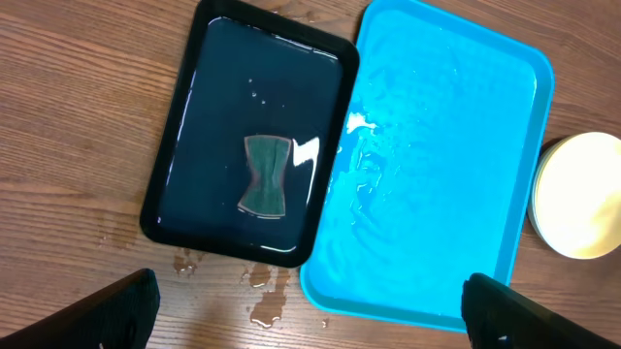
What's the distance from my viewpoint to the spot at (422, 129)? ~42 cm
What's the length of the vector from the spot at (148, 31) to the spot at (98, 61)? ~6 cm
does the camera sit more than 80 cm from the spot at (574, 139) no
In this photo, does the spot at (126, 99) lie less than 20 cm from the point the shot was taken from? no
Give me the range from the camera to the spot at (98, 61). ~34 cm
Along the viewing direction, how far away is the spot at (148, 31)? ~35 cm
